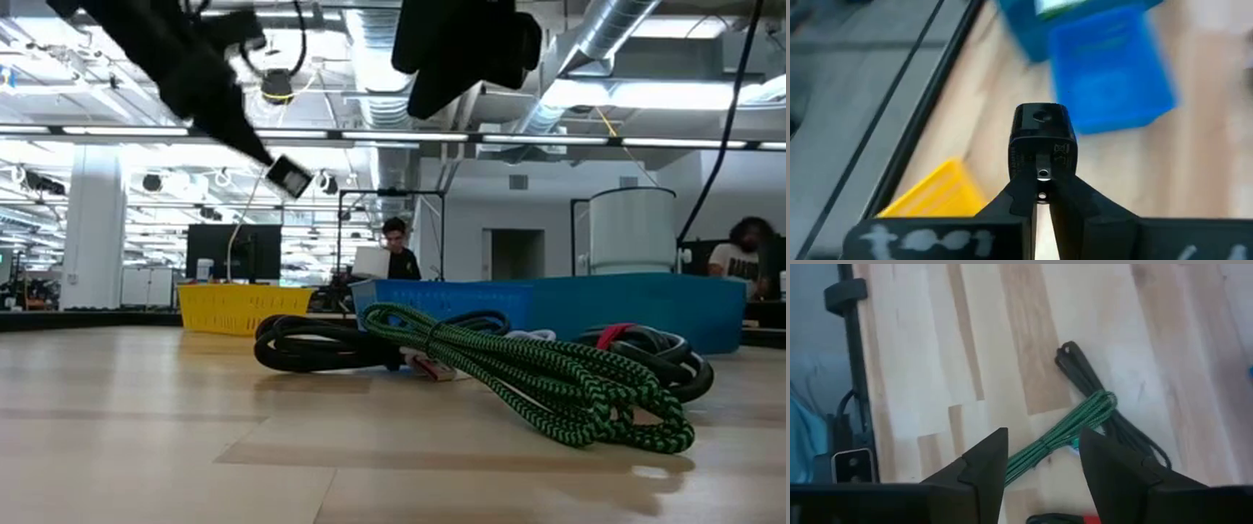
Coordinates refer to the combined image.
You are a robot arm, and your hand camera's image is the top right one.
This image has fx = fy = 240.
**Question:** Tell me how far it is between point (1196, 68) and the small black block located at (1042, 137).
A. 29.1 cm
B. 119.9 cm
C. 14.3 cm
D. 59.1 cm
**Answer:** A

**Question:** From where this photo was taken, how far away is the small black block located at (1042, 137)?
A. 5.3 cm
B. 22.0 cm
C. 44.8 cm
D. 10.8 cm
**Answer:** D

**Question:** Depth to point (820, 231), please.
A. 138.6 cm
B. 63.1 cm
**Answer:** A

**Question:** the depth at point (866, 17)?
A. 1121.1 cm
B. 253.7 cm
C. 533.3 cm
**Answer:** B

**Question:** What distance separates point (847, 41) from point (820, 231)?
A. 190.6 cm
B. 39.8 cm
C. 67.1 cm
D. 113.1 cm
**Answer:** A

**Question:** Does point (999, 27) appear closer to the camera than point (1196, 68) in this picture?
A. Yes
B. No
**Answer:** B

**Question:** Estimate the distance from the camera to point (839, 91).
A. 198.6 cm
B. 410.0 cm
**Answer:** A

